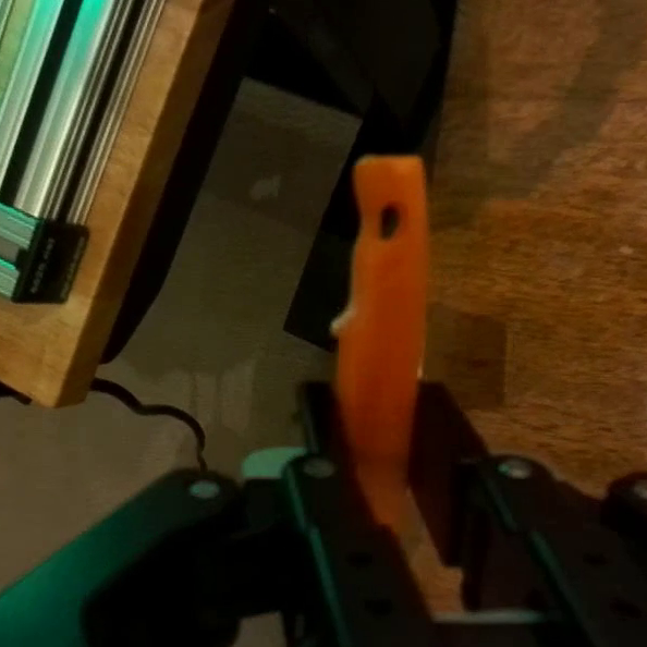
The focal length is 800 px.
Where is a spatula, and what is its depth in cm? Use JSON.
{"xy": [389, 309], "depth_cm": 14.8}
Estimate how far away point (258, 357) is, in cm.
111.8
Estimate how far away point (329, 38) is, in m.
0.590
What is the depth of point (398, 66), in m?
0.734
